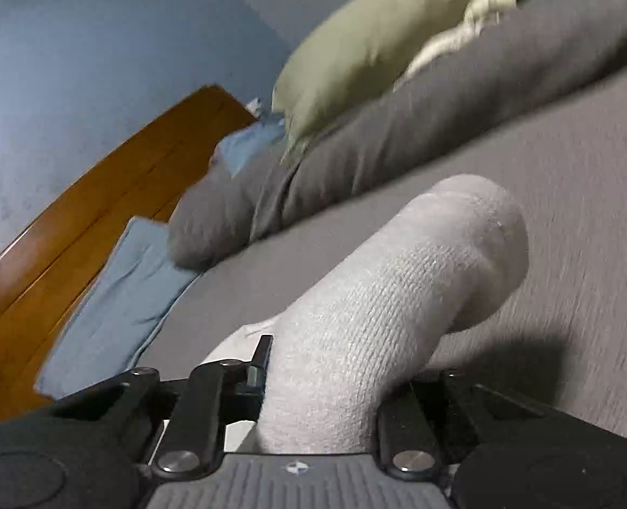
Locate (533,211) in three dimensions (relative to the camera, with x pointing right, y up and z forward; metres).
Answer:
(0.160, 0.031, 0.260)

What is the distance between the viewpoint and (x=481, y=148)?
0.410m

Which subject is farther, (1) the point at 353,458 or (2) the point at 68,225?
(2) the point at 68,225

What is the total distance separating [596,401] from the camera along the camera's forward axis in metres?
0.122

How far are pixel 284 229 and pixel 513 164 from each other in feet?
1.654

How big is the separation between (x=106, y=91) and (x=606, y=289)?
6.875 feet

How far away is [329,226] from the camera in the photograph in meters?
0.600

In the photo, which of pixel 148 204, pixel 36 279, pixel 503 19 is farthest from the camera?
pixel 148 204

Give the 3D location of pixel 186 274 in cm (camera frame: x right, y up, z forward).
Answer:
(-37.6, -6.1, 115.7)

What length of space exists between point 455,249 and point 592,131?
27.9 cm

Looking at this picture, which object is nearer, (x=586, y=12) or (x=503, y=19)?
(x=586, y=12)

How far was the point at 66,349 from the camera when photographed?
106.4cm

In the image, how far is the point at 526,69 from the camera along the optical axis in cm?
35.1

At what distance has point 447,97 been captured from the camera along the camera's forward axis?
433 millimetres

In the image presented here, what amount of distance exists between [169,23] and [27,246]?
151.8 cm

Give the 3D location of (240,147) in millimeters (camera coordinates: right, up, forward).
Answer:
(-219, 322, 1162)

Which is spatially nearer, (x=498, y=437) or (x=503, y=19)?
(x=498, y=437)

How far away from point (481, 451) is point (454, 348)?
6.41 inches

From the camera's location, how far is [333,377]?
78mm

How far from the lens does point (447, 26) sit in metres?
0.649

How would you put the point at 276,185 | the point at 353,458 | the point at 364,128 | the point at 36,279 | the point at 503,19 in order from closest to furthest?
1. the point at 353,458
2. the point at 503,19
3. the point at 364,128
4. the point at 276,185
5. the point at 36,279

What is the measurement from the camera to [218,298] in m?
0.740

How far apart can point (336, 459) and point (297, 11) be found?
2593mm
